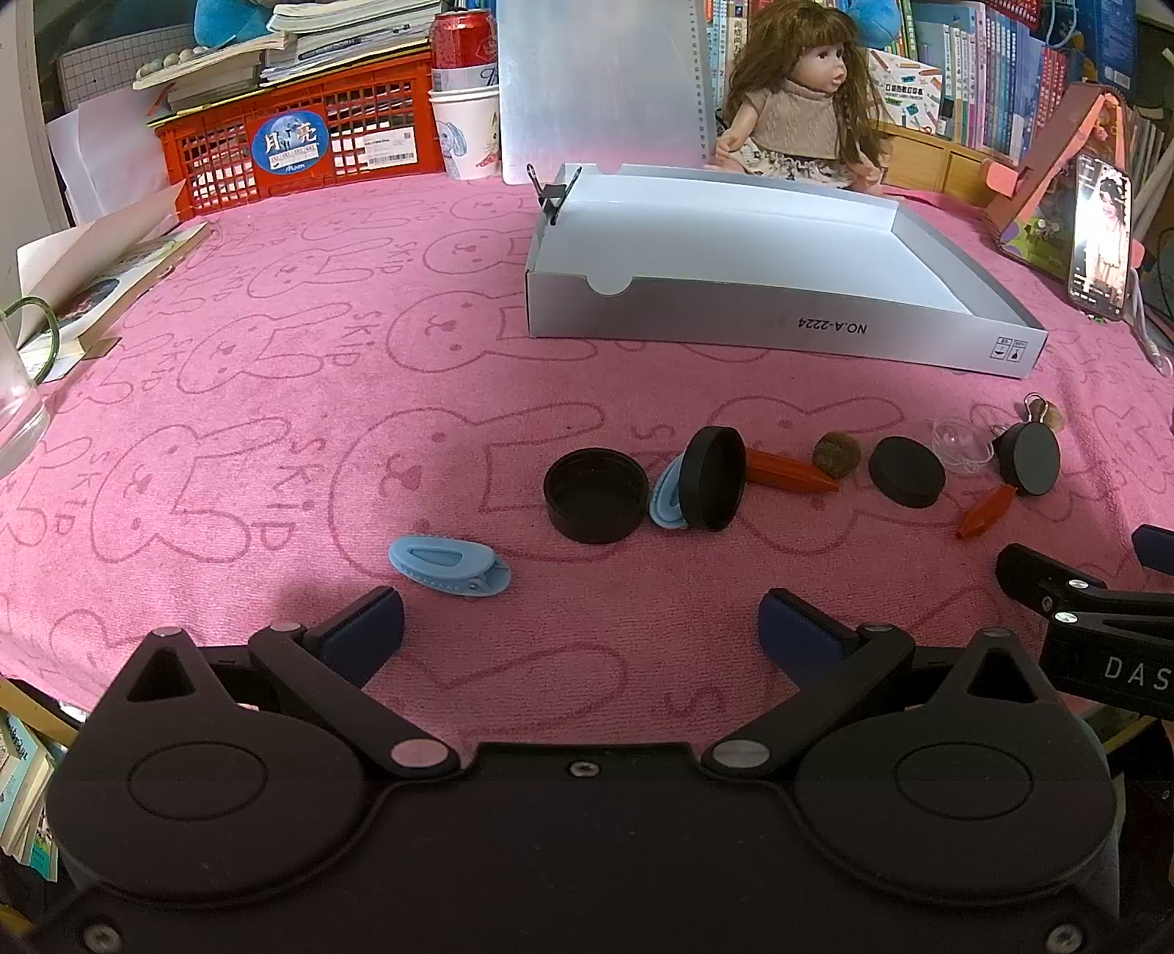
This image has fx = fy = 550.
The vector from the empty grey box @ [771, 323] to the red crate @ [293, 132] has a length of 59.1 cm.
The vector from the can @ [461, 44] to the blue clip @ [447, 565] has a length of 49.3 cm.
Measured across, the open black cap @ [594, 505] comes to 3.4 cm.
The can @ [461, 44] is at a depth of 39.8 cm.
